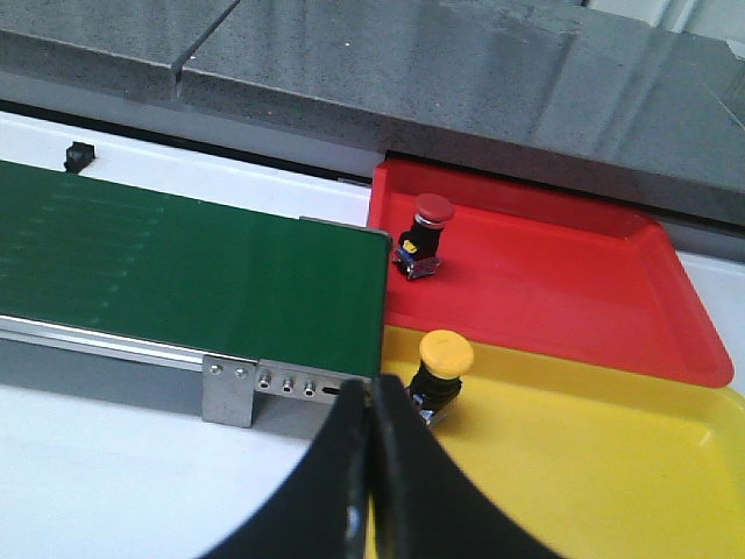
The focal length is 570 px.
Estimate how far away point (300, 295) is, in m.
0.403
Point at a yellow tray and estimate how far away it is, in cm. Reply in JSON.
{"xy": [611, 462], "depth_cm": 42.8}
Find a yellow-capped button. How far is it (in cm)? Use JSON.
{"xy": [446, 352], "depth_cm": 38.3}
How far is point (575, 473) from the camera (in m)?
0.416
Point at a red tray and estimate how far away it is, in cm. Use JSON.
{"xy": [547, 273], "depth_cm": 58.7}
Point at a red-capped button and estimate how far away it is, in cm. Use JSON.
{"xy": [435, 209], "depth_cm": 50.3}
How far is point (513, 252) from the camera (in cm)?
60.3
